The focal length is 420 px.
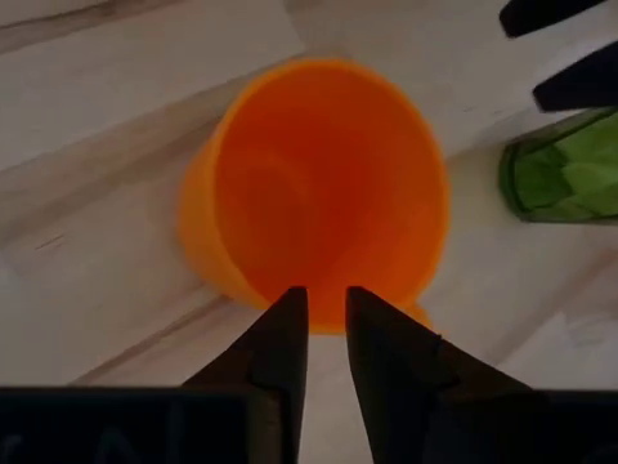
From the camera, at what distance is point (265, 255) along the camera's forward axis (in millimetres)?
207

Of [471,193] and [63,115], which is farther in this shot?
[471,193]

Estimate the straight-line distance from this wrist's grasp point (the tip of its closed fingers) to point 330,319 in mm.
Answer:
33

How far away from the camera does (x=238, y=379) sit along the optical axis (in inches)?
2.36

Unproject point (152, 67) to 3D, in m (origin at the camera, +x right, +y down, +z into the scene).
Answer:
(-0.075, -0.078, 0.195)

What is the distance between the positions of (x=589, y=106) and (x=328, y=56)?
0.153 m

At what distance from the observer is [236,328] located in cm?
20.8

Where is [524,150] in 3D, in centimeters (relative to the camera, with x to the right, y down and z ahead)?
(13.9, -5.3, 27.4)

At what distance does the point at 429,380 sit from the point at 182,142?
0.566ft

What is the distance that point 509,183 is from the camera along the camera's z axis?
282mm

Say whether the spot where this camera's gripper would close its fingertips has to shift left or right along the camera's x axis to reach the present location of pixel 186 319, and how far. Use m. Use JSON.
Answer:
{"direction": "left", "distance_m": 0.065}

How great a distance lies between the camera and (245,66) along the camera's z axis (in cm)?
21.5

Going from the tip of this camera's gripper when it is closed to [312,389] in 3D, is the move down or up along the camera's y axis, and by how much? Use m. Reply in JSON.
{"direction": "down", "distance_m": 0.065}

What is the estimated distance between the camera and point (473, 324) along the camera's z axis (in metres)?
0.274

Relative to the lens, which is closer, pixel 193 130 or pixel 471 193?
pixel 193 130

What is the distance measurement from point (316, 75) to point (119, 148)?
0.105 meters

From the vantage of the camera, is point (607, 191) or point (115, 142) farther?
point (607, 191)

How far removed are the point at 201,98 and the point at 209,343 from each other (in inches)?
4.75

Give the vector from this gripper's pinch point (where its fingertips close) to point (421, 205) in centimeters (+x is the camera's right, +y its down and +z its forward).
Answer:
(3.6, -3.0, 4.5)

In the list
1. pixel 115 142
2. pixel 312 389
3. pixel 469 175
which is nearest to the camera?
pixel 115 142

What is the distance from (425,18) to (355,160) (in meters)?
0.149

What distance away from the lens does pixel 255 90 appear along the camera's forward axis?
124 millimetres

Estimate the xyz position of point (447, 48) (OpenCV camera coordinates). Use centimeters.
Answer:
(8.9, -11.9, 27.4)

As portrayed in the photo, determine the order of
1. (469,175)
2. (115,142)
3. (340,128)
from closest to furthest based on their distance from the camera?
(340,128) < (115,142) < (469,175)

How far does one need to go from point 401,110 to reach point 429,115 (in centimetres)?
13.3

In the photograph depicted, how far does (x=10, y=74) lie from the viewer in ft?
0.559

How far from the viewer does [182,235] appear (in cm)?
19.1
